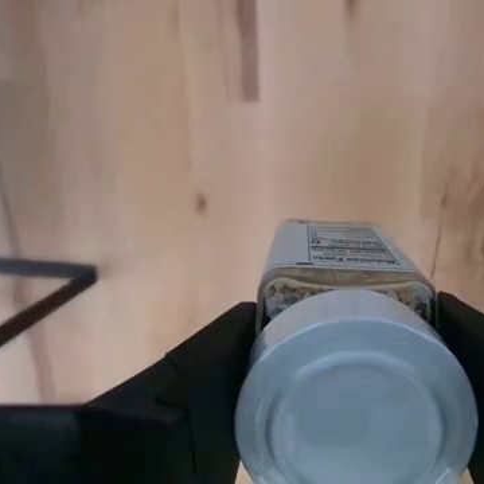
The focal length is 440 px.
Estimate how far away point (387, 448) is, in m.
0.074
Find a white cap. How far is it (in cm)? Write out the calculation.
Position in the image: (356, 414)
Edges: (244, 386), (469, 386)
Span in the image = 469 - 244 = 225 px
True span ≈ 3.8 cm
Distance = focal length · true span / span in the image = 440 · 3.8 / 225 = 7.4 cm
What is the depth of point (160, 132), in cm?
25.8
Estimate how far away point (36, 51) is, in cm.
25.7
